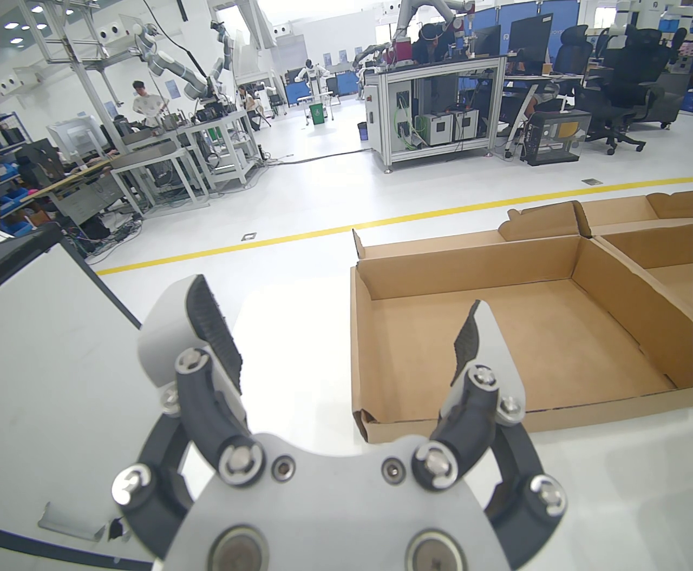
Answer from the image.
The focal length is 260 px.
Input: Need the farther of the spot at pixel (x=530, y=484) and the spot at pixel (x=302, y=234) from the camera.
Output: spot at pixel (x=302, y=234)
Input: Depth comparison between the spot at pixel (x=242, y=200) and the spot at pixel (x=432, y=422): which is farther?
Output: spot at pixel (x=242, y=200)
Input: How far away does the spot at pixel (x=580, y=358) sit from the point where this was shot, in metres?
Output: 0.27
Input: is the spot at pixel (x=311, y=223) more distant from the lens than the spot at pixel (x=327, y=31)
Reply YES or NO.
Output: NO
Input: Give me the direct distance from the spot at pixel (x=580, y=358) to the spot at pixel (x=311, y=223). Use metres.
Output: 2.20
